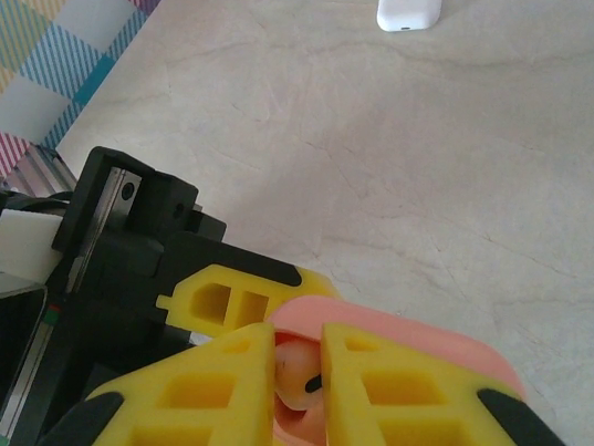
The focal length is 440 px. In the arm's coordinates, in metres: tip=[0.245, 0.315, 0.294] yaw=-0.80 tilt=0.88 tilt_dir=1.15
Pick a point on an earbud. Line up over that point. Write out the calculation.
Earbud: at (294, 371)
Going straight down, the gripper lands at: (304, 345)
Error right in the image ~ -0.004 m
Error up in the image ~ -0.006 m
Image right, in the arm's axes = (cos(yaw), sin(yaw)) = (cos(-0.80), sin(-0.80)) = (0.697, -0.717)
Image up, in the arm's axes = (-sin(yaw), cos(yaw)) = (0.717, 0.697)
Move = error right * image right + error up * image up = -0.004 * (0.697, -0.717) + (-0.006) * (0.717, 0.697) = (-0.007, -0.001) m
Target = tip + move = (0.245, 0.315) + (-0.007, -0.001) = (0.238, 0.314) m
Distance to move = sqrt((-0.007)**2 + (-0.001)**2) = 0.007 m
Already lined up (within 0.02 m)? 0.007 < 0.02, so yes
